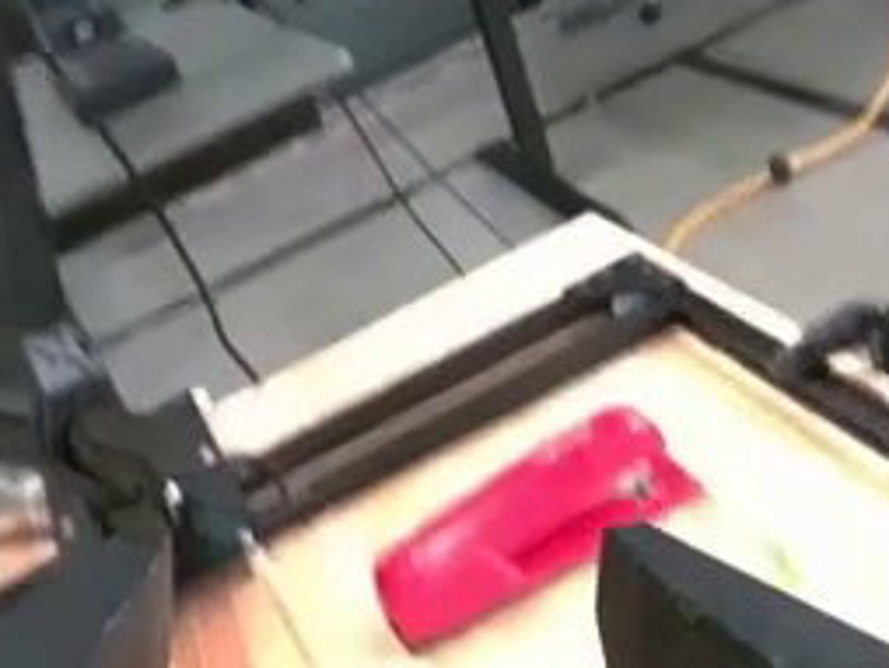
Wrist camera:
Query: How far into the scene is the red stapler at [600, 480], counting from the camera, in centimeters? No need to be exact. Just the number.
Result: 58
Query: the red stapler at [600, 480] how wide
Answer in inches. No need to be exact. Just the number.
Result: 2
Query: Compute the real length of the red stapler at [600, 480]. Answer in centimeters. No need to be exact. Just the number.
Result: 17
